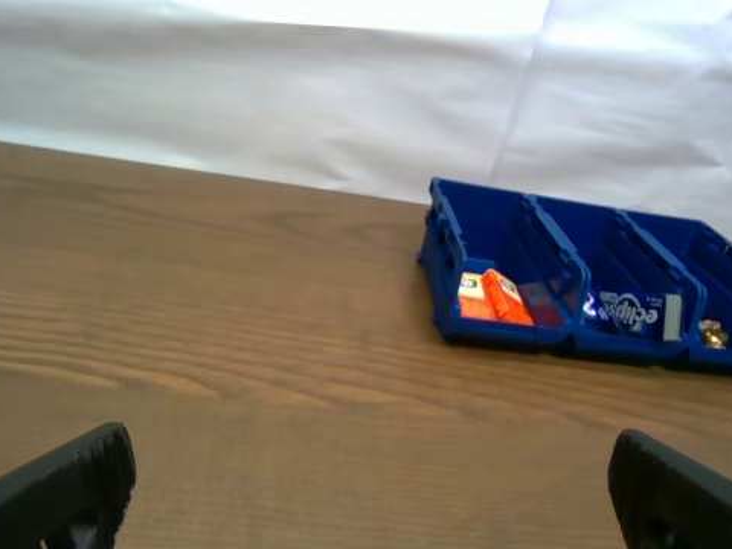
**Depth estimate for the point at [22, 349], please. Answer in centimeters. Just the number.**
31.7

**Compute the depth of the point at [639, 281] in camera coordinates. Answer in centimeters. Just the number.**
44.7

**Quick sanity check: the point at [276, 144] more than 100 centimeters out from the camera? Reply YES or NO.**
NO.

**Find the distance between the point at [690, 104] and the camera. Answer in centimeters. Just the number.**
56.9

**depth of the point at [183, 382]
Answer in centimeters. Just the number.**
32.0

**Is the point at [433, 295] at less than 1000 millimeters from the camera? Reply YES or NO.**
YES.

